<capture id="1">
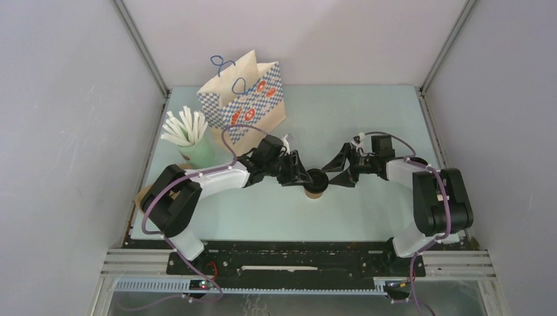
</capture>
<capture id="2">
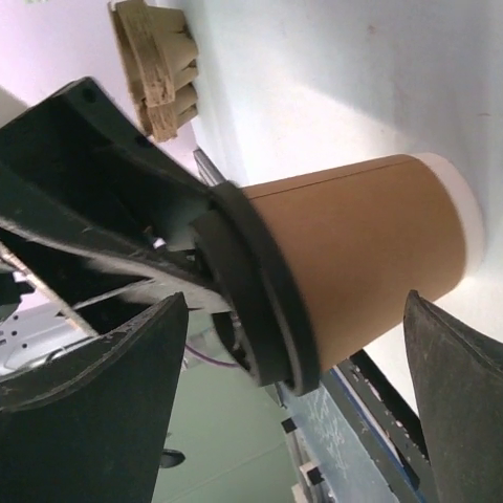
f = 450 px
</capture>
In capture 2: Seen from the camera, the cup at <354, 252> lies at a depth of 162 mm.
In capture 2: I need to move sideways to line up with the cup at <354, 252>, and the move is 21 mm right.
